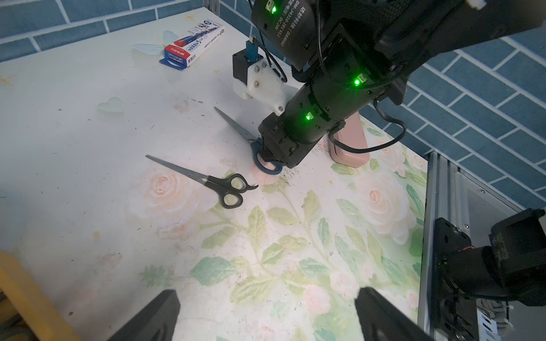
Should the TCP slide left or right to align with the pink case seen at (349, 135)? The pink case lies to the gripper's right.
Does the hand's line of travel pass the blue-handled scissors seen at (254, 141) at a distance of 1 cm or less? No.
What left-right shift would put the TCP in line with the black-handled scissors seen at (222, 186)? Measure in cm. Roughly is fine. Taken left-right from the claw, the black-handled scissors seen at (222, 186) are located 7 cm to the left.
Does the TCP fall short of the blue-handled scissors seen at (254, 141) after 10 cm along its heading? Yes.
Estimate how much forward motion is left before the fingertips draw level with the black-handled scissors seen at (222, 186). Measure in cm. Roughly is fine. In the gripper's forward direction, the gap from the tips to the black-handled scissors seen at (222, 186) measures 18 cm.
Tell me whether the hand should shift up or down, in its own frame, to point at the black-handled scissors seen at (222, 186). To aim directly at the black-handled scissors seen at (222, 186), the end effector must shift, in its own frame, down.
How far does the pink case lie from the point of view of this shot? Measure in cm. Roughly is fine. The camera is separated from the pink case by 37 cm.
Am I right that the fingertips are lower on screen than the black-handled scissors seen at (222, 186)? Yes.
